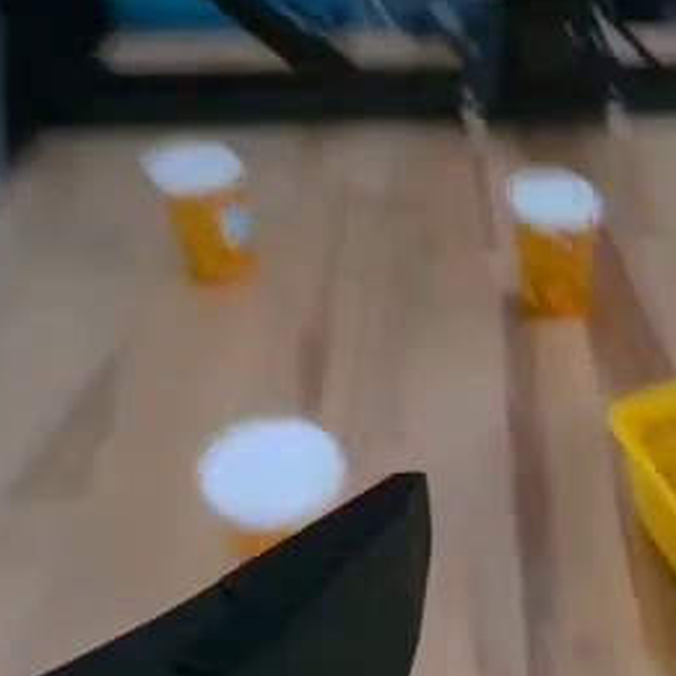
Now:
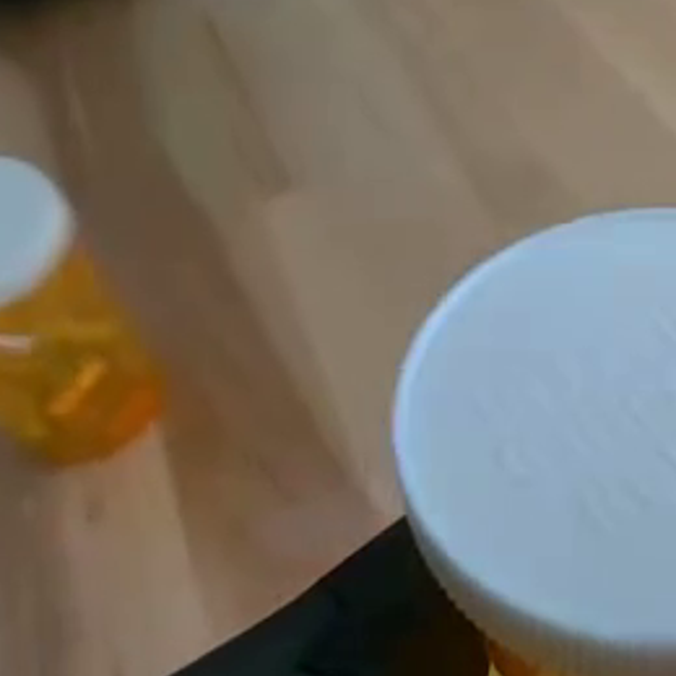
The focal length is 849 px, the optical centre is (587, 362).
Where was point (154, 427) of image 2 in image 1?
[580, 316]
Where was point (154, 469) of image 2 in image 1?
[576, 330]
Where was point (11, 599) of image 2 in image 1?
[510, 357]
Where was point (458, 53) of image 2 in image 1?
out of view
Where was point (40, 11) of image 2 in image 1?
[538, 133]
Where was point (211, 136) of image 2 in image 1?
[619, 208]
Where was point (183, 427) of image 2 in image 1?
[591, 319]
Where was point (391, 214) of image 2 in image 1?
out of view
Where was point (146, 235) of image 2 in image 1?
hidden
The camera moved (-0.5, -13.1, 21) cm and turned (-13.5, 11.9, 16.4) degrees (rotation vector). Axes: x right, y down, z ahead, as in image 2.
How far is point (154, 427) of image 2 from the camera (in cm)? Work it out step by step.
In image 1: (580, 316)
Lens distortion: small
With the camera's turn undone = (580, 316) rotated by (13.5, -11.9, -16.4) degrees = (355, 138)
Disparity in y = 138 - 427 = -289 px
Pixels from centre = 138 - 362 = -224 px
Depth = (focal length * move down - pixels from centre * move ahead) / disparity = (849 * (-13.1) - (-224) * 21) / (-289) = (-11121.9 - (-4704)) / (-289) = -6417.9 / (-289) = 22.2 cm
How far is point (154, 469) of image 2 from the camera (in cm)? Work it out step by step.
In image 1: (576, 330)
Lens distortion: small
With the camera's turn undone = (576, 330) rotated by (13.5, -11.9, -16.4) degrees = (355, 154)
Disparity in y = 154 - 469 = -315 px
Pixels from centre = 154 - 362 = -208 px
Depth = (focal length * move down - pixels from centre * move ahead) / disparity = (849 * (-13.1) - (-208) * 21) / (-315) = (-11121.9 - (-4368)) / (-315) = -6753.9 / (-315) = 21.4 cm
